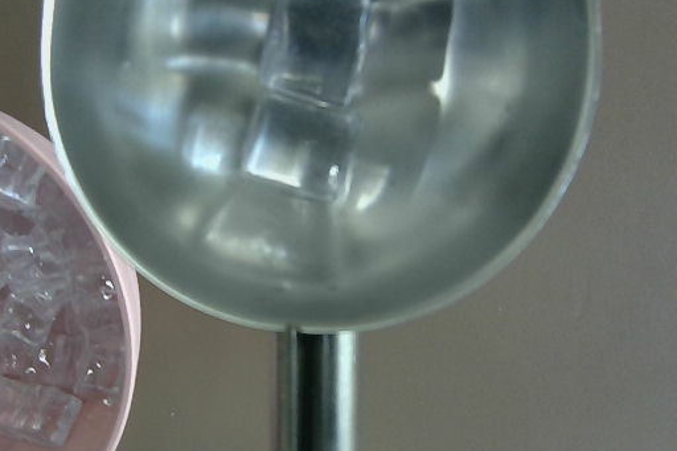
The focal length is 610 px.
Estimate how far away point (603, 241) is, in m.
0.30
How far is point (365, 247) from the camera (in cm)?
10.7
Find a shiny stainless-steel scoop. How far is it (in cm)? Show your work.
Position in the image: (320, 103)
Edge pixels: (94, 215), (548, 215)
Size in the image = 548 - 94 = 454 px
Actual size ~ 8.2 cm
Distance from the camera = focal length * actual size / size in the image = 610 * 8.2 / 454 = 11.0 cm
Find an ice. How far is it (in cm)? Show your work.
Position in the image: (314, 46)
Edge pixels: (267, 37), (361, 53)
Size in the image = sqrt((361 - 267)**2 + (53 - 37)**2) = 95 px
Actual size ~ 1.7 cm
Distance from the camera = focal length * actual size / size in the image = 610 * 1.7 / 95 = 10.9 cm
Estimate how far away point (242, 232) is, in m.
0.11
